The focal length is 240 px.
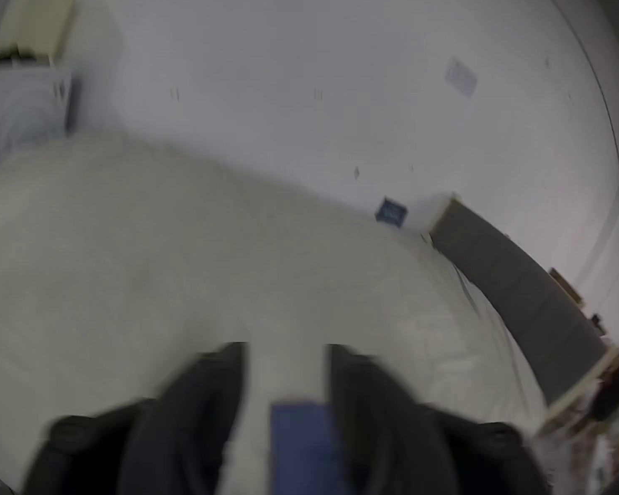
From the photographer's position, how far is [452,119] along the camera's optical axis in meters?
0.99

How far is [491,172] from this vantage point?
3.826 ft

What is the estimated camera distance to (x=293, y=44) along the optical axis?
30.11 inches

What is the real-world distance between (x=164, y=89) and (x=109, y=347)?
3.366 feet

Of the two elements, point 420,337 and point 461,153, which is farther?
point 461,153

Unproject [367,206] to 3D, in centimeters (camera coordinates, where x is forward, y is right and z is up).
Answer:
(121.8, 30.5, 21.1)

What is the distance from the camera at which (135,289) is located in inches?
12.81

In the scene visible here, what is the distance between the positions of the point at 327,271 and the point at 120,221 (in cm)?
53.5

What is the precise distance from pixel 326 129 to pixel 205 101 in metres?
0.56

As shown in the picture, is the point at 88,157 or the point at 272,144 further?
the point at 272,144

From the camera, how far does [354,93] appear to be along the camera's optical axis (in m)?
0.90

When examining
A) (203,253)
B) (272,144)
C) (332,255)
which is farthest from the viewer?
(272,144)

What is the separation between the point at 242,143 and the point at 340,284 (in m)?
0.78

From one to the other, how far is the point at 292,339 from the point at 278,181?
2.791 feet

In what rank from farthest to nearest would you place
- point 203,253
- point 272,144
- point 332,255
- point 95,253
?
point 272,144 > point 332,255 > point 203,253 > point 95,253

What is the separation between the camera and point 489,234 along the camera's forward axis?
846 mm

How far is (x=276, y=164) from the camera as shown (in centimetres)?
105.8

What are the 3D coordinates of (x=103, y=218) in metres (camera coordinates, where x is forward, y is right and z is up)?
(0.402, -0.468, 0.063)

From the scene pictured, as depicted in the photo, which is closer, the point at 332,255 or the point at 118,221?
the point at 118,221

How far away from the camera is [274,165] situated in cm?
105.9

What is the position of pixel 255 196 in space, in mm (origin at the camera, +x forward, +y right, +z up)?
(847, -196, 187)

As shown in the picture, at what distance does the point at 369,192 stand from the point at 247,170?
61.7 centimetres

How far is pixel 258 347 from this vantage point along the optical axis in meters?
0.36
